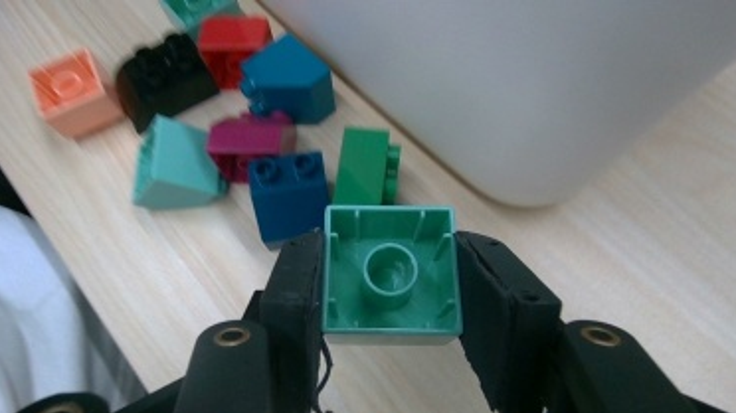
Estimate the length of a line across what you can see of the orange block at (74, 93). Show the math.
True size ≈ 3.8 cm
Opposite edges: (59, 60), (91, 132)
Size in pixels = √((91 − 59)² + (132 − 60)²) = 79 px
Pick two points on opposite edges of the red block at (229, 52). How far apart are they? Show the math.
True size ≈ 2.7 cm
Opposite edges: (198, 52), (256, 52)
Size in pixels = 256 − 198 = 58 px
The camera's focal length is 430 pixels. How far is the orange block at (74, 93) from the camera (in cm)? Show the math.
Depth = focal length × true size / size in pixels = 430 × 3.8 / 79 = 20.7 cm
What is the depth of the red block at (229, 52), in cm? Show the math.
Depth = focal length × true size / size in pixels = 430 × 2.7 / 58 = 20.0 cm
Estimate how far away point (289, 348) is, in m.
0.074
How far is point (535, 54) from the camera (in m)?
0.120
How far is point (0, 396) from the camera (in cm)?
19.9
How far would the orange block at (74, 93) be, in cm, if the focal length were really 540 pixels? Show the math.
Depth = focal length × true size / size in pixels = 540 × 3.8 / 79 = 26.0 cm
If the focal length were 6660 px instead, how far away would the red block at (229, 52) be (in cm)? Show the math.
Depth = focal length × true size / size in pixels = 6660 × 2.7 / 58 = 310.0 cm
